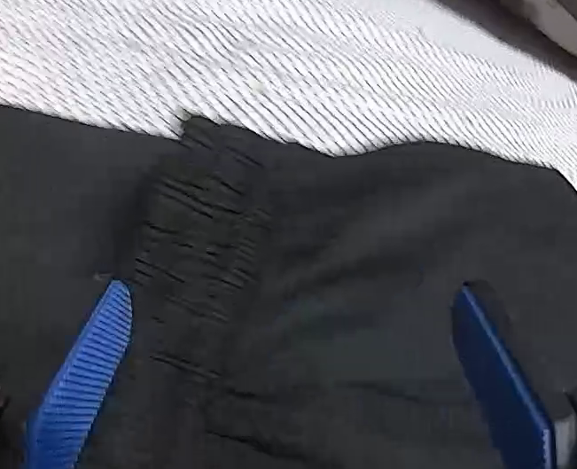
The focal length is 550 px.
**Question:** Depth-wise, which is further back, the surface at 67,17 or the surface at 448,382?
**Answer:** the surface at 67,17

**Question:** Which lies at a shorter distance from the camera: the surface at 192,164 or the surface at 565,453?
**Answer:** the surface at 565,453

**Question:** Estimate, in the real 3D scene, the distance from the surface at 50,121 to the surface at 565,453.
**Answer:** 282 mm

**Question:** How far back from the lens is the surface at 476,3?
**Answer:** 686 mm

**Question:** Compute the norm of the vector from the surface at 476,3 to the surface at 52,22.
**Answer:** 581 mm

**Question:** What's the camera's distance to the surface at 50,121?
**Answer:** 274 mm

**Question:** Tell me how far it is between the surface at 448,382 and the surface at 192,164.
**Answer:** 181 mm

